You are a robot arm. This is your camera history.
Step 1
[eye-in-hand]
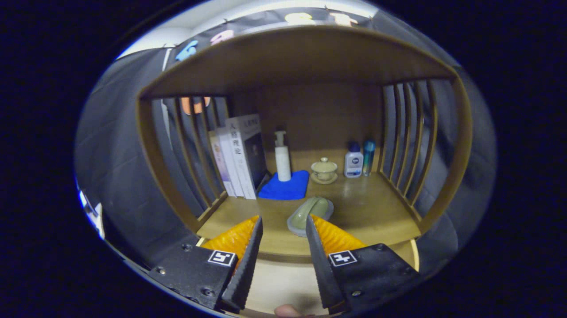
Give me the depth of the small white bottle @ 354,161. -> around 0.419 meters
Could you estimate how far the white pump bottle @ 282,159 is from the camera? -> around 0.441 meters
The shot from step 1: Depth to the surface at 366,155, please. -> around 0.419 meters
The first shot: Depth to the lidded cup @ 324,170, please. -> around 0.407 meters
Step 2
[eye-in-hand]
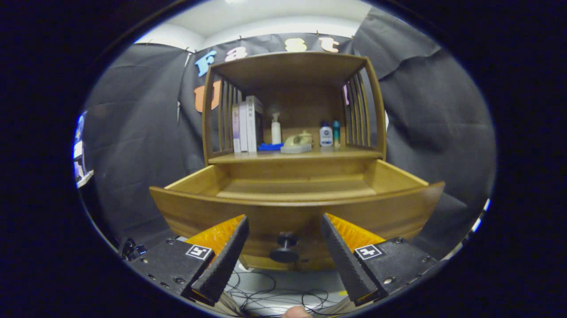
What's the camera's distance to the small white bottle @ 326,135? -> around 0.658 meters
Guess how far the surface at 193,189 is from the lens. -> around 0.286 meters
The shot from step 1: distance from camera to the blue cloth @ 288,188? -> around 0.409 meters
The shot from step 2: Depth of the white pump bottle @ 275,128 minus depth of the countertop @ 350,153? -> around 0.257 meters
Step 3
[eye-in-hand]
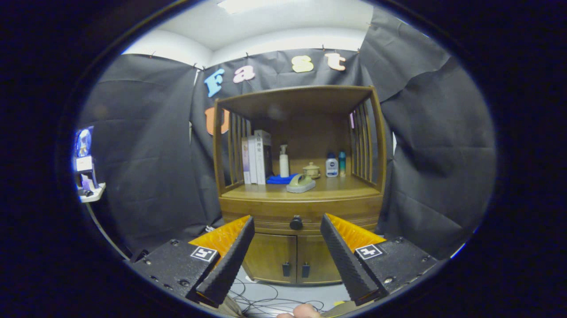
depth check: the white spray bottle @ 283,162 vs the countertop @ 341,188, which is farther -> the white spray bottle
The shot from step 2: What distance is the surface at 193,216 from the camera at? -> around 0.161 meters
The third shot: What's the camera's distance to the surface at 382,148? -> around 0.356 meters
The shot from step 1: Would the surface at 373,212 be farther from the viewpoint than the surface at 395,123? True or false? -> false
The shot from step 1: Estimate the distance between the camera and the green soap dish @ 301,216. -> around 0.261 meters
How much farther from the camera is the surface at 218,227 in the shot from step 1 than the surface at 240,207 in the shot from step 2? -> 0.132 meters
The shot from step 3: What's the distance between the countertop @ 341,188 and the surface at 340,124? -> around 0.405 meters
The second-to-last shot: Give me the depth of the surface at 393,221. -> around 0.143 meters
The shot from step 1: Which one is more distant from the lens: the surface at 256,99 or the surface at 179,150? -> the surface at 179,150
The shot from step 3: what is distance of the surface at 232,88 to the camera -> around 1.034 meters
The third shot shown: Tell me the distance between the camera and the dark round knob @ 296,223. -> around 0.385 meters
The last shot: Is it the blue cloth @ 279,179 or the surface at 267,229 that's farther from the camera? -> the blue cloth @ 279,179
